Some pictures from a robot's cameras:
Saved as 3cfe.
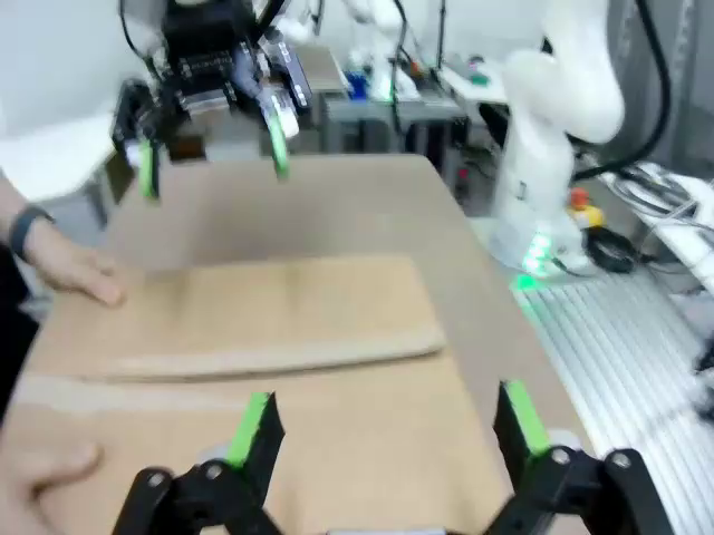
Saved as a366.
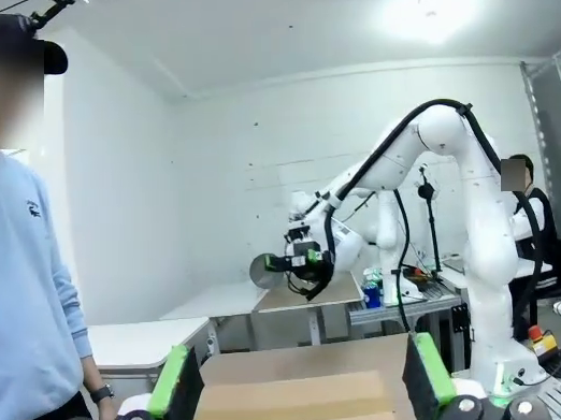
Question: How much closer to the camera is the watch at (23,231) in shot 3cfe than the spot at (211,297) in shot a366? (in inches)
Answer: 97.9 inches

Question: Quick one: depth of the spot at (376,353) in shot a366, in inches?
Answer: around 34.8 inches

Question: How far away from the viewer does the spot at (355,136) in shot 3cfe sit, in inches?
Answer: around 68.7 inches

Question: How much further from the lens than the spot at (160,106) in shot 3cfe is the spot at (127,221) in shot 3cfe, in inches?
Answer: around 13.0 inches

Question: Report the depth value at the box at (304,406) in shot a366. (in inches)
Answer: around 19.2 inches

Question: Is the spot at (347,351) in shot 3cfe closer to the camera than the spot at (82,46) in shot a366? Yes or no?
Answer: yes

